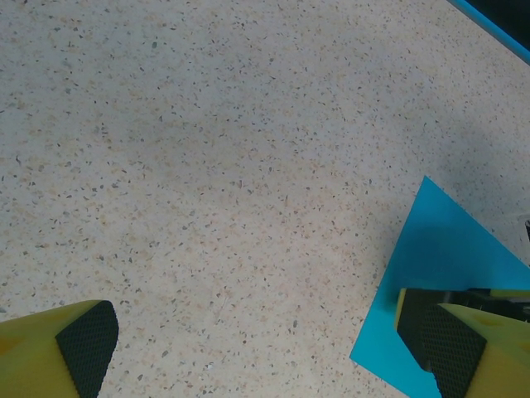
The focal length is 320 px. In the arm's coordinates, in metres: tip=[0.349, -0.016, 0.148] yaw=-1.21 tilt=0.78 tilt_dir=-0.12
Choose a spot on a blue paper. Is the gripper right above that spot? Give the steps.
Blue paper: at (444, 252)
Going straight down, the gripper lands at: (185, 286)
Error right in the picture: about 0.249 m
Error up in the picture: about 0.026 m
Picture right, in the arm's axes = (cos(yaw), sin(yaw)) = (cos(-1.21), sin(-1.21)) = (0.353, -0.936)
Picture up, in the arm's axes = (-sin(yaw), cos(yaw)) = (0.936, 0.353)
Move = error right * picture right + error up * picture up = 0.249 * (0.353, -0.936) + 0.026 * (0.936, 0.353) = (0.112, -0.224) m
Target = tip + move = (0.349, -0.016) + (0.112, -0.224) = (0.461, -0.240) m
Length of the move = sqrt(0.112^2 + (-0.224)^2) = 0.250 m
Lined up (within 0.02 m)? 0.250 >= 0.02, so no
